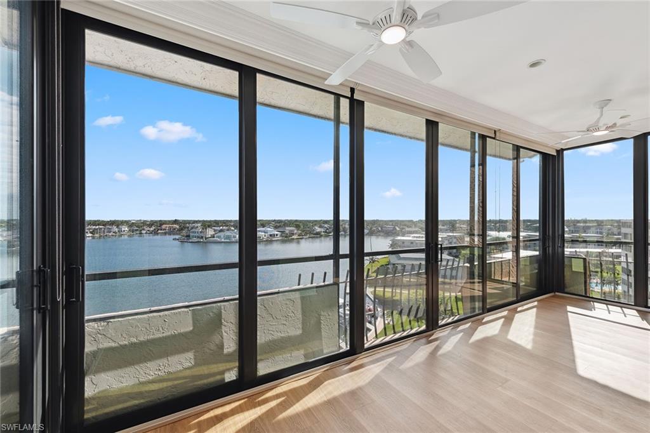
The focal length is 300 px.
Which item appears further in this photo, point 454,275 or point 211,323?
point 454,275

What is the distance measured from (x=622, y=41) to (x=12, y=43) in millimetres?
3595

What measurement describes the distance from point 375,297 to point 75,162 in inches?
102

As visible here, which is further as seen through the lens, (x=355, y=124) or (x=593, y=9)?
(x=355, y=124)

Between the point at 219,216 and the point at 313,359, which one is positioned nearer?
the point at 219,216

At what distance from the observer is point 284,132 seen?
2.46 m

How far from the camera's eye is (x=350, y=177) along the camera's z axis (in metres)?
2.76

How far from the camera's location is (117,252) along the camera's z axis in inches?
73.1

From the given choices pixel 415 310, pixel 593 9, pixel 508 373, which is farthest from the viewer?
pixel 415 310

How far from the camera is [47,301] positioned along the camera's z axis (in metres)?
1.51

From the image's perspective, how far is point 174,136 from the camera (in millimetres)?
2051

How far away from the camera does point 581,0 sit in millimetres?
1790

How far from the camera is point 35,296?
141 centimetres

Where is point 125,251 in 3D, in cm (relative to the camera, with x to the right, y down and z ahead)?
(-126, 22, 188)

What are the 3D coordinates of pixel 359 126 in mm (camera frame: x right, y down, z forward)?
(323, -839, 2785)

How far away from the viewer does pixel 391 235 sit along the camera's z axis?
312 centimetres

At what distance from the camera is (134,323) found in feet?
6.22

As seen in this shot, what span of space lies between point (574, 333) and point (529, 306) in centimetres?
107

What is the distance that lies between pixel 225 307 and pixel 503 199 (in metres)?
4.03

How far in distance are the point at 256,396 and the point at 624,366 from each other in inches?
124

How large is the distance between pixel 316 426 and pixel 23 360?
5.07 ft

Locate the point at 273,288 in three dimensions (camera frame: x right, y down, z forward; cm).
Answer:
(-42, 58, 239)

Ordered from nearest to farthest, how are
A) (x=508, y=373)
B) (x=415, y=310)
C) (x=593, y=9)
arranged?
1. (x=593, y=9)
2. (x=508, y=373)
3. (x=415, y=310)
